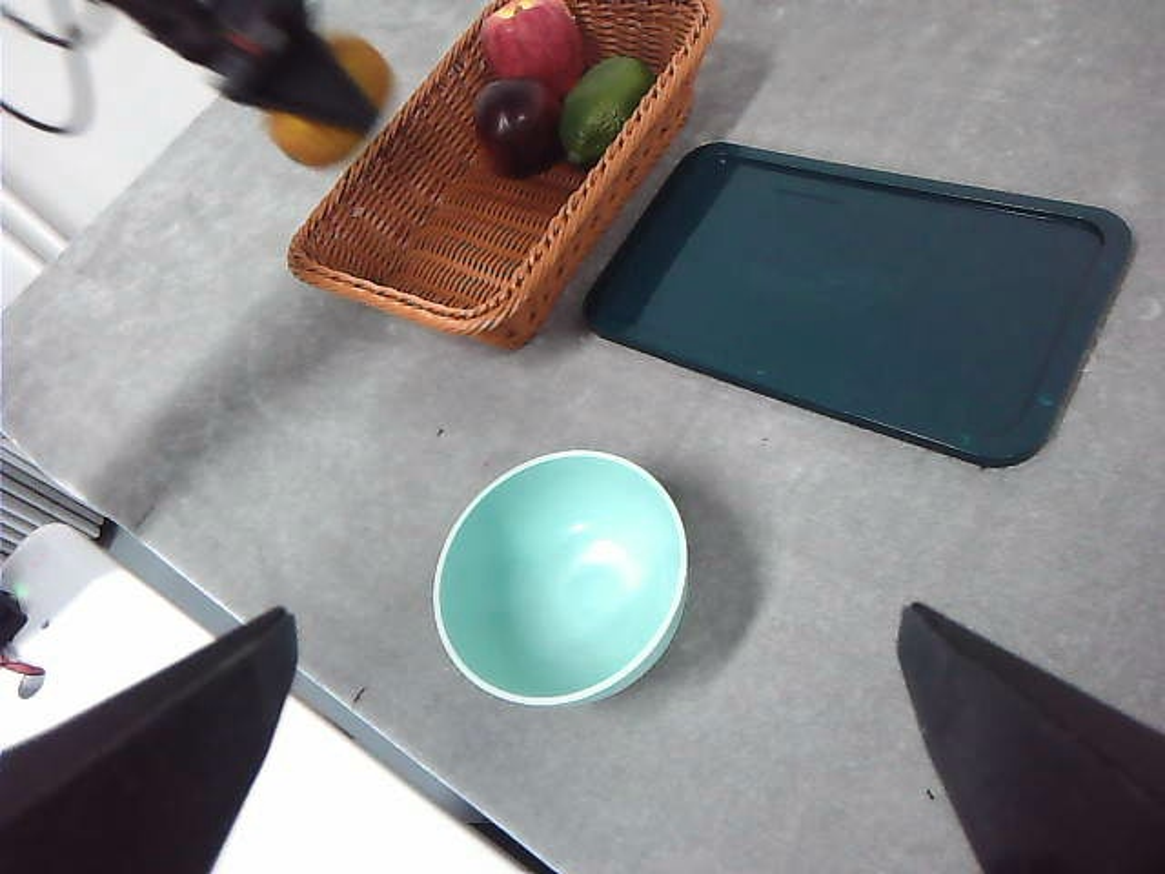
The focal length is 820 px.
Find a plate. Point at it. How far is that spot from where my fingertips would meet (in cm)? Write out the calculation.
Where the fingertips would meet: at (603, 631), depth ~ 12.3 cm
Plate: at (856, 301), depth ~ 45.1 cm
Forward = object depth - fingertip depth = 45.1 - 12.3 = 32.8 cm
Right of the fingertips ~ 14.1 cm
Down from the fingertips ~ -10.3 cm
Total distance = sqrt(forward**2 + right**2 + down**2) = sqrt(32.8**2 + 14.1**2 + (-10.3)**2) = 37.2 cm
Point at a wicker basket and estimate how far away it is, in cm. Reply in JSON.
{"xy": [457, 239], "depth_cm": 57.4}
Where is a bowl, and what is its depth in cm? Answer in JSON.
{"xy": [561, 576], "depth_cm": 42.0}
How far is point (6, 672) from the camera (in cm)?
50.7
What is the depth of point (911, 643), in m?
0.118
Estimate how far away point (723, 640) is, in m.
0.384
